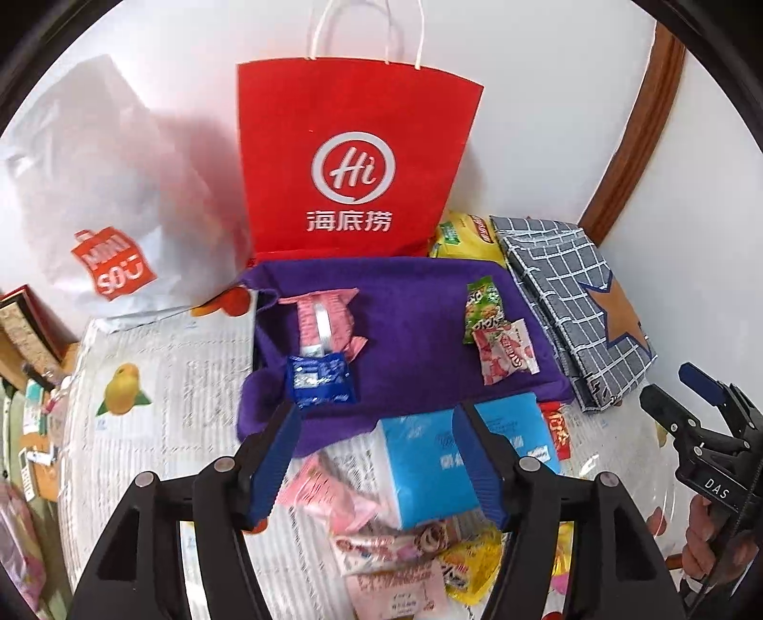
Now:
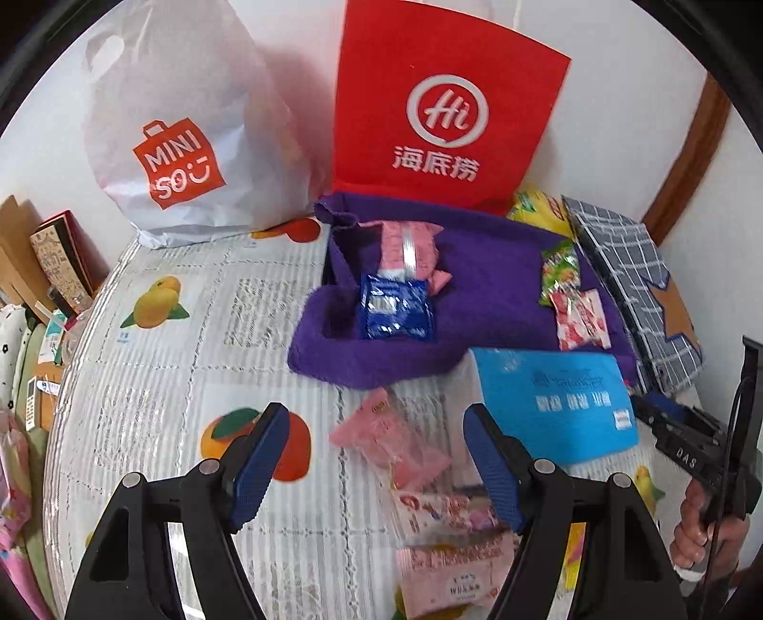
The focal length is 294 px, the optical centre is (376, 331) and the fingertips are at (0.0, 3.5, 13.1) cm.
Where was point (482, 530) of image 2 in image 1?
[408, 561]
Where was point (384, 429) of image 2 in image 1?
[318, 490]
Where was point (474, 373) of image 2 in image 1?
[383, 442]
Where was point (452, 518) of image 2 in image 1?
[380, 555]
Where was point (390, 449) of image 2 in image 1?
[325, 505]
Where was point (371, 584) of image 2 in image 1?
[332, 604]
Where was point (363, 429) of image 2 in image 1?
[302, 491]
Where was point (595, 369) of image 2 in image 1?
[508, 416]
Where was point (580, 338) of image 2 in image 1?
[505, 372]
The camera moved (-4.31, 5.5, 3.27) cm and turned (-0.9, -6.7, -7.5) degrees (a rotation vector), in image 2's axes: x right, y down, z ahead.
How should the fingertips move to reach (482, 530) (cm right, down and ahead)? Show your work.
Match in image 1: (408, 561)
Lens distortion: too large to triangulate
Estimated depth ~ 14.3 cm
Right of the camera ~ 6.5 cm
Down from the camera ~ 12.3 cm
Offset = (right, down, depth) - fingertips = (6.5, 12.3, 14.3) - (0.0, 3.5, 13.1) = (6.5, 8.8, 1.2) cm
Between the fingers? no
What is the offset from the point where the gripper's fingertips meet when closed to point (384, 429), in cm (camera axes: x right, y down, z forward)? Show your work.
Match in image 1: (318, 490)
Lens distortion: too large to triangulate
Estimated depth ~ 18.2 cm
Right of the camera ~ 0.5 cm
Down from the camera ~ 6.3 cm
Offset = (right, down, depth) - fingertips = (0.5, 6.3, 18.2) - (0.0, 3.5, 13.1) = (0.5, 2.8, 5.1) cm
Between the fingers? no
